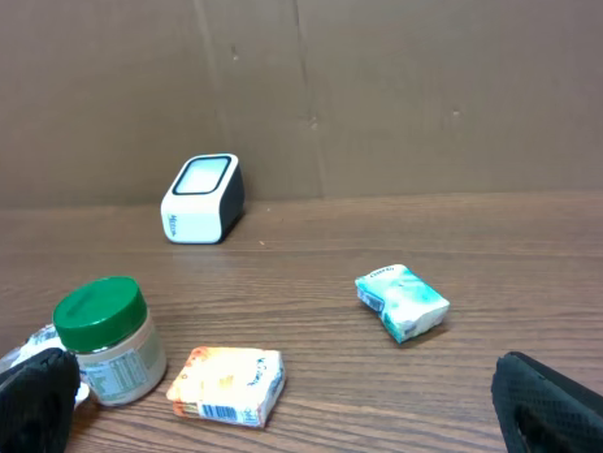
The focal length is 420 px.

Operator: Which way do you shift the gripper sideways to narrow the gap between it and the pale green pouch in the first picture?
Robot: right
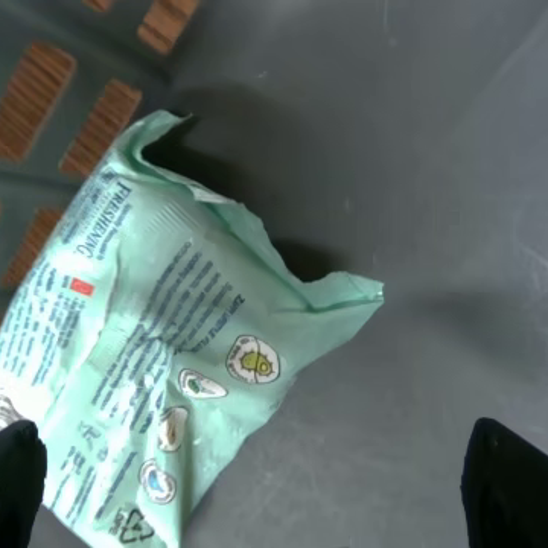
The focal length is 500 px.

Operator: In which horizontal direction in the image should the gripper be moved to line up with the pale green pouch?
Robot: left
